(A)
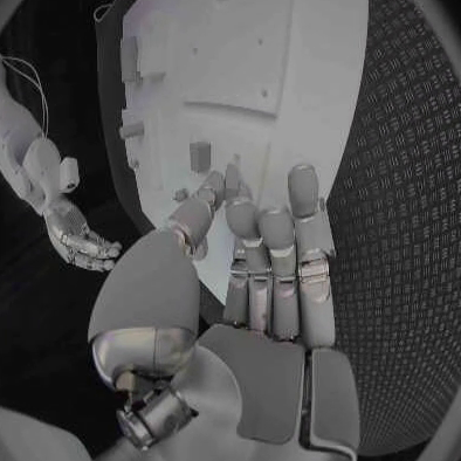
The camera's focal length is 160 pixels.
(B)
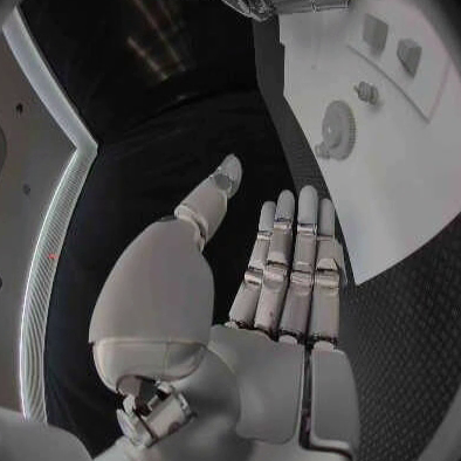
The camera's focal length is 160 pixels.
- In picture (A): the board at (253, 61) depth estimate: 93 mm
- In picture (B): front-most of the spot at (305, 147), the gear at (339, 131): the gear at (339, 131)
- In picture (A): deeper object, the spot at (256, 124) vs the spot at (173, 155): the spot at (173, 155)
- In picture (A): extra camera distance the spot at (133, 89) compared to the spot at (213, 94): 93 mm
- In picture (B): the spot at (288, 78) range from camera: 304 mm
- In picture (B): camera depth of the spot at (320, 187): 273 mm
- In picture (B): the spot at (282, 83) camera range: 357 mm
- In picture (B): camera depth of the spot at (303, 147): 328 mm
